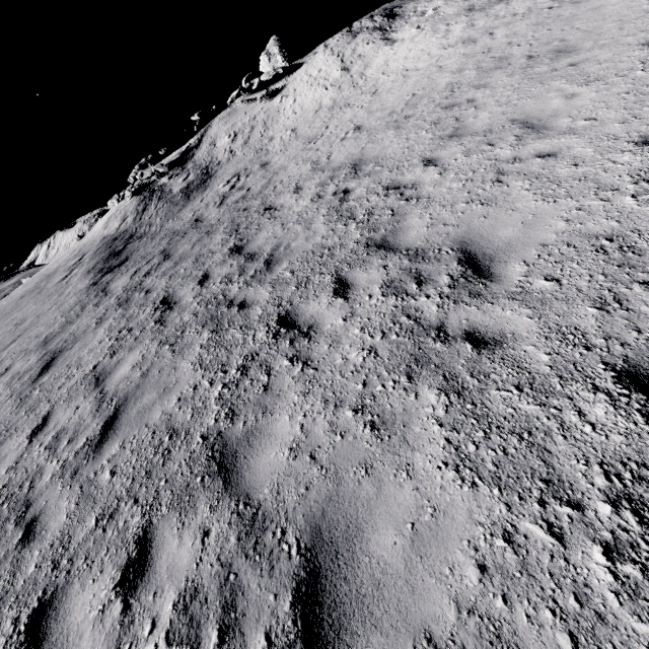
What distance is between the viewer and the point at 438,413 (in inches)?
121

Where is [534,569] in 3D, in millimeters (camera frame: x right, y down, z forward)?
(1350, 1571, 2082)

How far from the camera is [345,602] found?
2324mm

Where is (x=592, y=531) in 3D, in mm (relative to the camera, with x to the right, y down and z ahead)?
(1742, 1347, 2107)

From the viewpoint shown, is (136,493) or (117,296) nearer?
(136,493)

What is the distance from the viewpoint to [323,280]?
5.57 m

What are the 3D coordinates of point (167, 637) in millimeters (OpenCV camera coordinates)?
(-1256, 2508, 2602)

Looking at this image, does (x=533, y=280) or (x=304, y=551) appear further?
(x=533, y=280)

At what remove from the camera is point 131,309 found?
26.7 feet

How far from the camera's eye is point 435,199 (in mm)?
6000

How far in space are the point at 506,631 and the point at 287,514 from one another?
1.74 metres

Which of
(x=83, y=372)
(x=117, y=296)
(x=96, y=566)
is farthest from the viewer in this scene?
(x=117, y=296)

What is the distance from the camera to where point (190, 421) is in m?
4.33

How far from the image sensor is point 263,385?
14.0ft

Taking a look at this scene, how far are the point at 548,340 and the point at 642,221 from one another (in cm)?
203

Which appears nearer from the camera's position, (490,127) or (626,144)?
(626,144)

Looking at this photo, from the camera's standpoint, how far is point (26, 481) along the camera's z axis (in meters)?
4.74

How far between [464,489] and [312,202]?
766 centimetres

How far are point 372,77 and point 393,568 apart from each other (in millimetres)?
19071

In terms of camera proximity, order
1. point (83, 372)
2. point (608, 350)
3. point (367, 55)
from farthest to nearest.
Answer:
point (367, 55) → point (83, 372) → point (608, 350)

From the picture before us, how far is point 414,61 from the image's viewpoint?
14133 millimetres

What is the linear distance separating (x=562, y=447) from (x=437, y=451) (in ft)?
3.02

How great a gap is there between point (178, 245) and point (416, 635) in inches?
443
